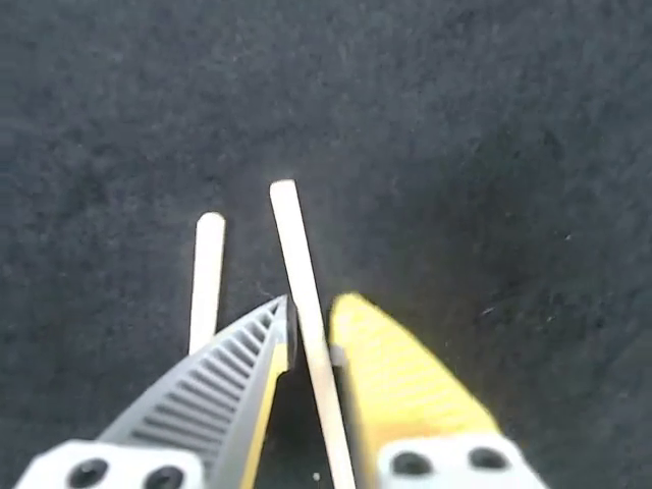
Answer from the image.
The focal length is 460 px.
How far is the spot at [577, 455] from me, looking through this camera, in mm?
150 millimetres.

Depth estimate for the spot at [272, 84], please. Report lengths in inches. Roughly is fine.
I'd estimate 4 inches.

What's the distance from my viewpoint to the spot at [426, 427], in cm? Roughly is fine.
It's about 8 centimetres away.

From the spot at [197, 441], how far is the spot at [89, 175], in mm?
They're about 75 millimetres apart.

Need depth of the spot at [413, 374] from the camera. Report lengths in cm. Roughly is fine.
Around 10 centimetres.

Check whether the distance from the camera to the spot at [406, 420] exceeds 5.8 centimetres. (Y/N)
Y

